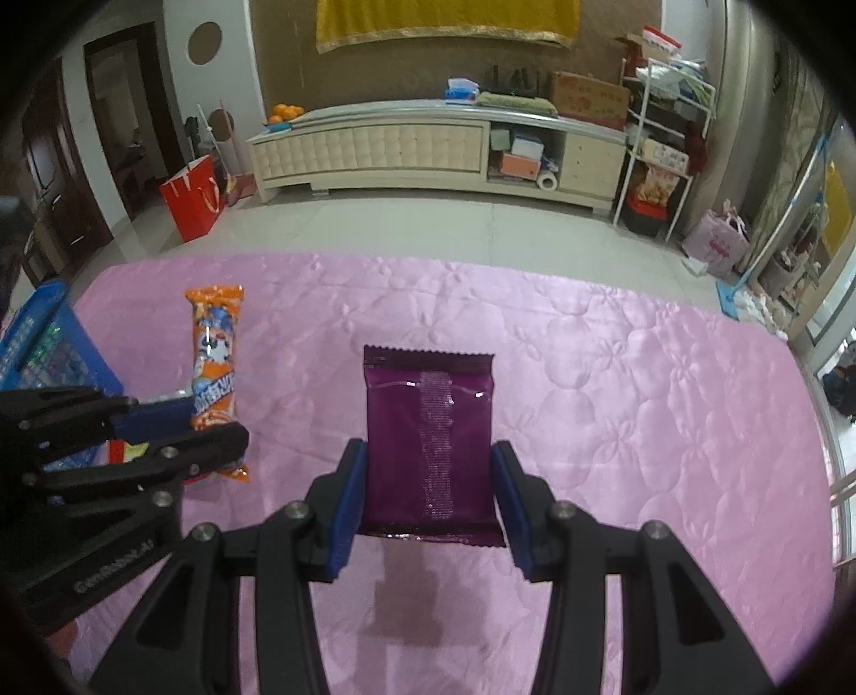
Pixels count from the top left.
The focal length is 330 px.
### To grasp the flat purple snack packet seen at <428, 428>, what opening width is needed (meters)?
It's about 0.046 m across.

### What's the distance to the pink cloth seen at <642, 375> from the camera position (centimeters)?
Approximately 22.3 cm.

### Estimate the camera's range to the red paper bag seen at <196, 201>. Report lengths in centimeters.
The depth is 114.3 cm.

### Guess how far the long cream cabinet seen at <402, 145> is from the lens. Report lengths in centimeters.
Roughly 113.8 cm.

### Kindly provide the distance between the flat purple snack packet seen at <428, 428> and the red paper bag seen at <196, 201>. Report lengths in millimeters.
Just about 1724 mm.

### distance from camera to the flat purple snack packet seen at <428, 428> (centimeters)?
The camera is 12.0 cm from the flat purple snack packet seen at <428, 428>.

